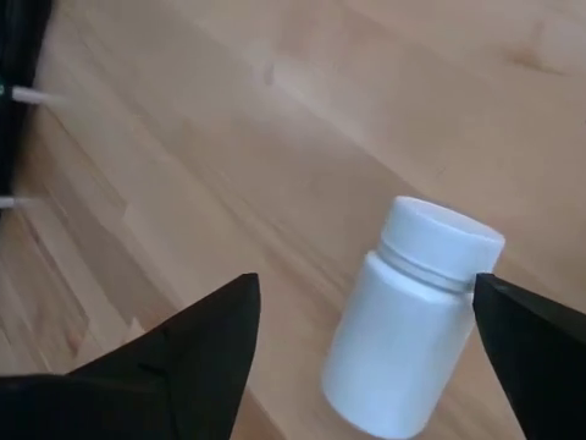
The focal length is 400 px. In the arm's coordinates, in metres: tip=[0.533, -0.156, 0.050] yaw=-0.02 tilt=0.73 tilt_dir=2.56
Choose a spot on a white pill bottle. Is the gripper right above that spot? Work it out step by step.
White pill bottle: pixel (408, 320)
Where the gripper would land: (391, 283)
Offset right in the picture: about 0.004 m
Offset up in the picture: about -0.011 m
Picture right, in the arm's axes = (cos(yaw), sin(yaw)) = (cos(-0.02), sin(-0.02)) = (1.000, -0.020)
Picture up, in the arm's axes = (-sin(yaw), cos(yaw)) = (0.020, 1.000)
Move = offset right * picture right + offset up * picture up = 0.004 * (1.000, -0.020) + (-0.011) * (0.020, 1.000) = (0.004, -0.011) m
New position = tip + move = (0.533, -0.156) + (0.004, -0.011) = (0.537, -0.167) m
Length of the move = sqrt(0.004^2 + (-0.011)^2) = 0.012 m
Lined up (within 0.02 m)? 0.012 < 0.02, so yes
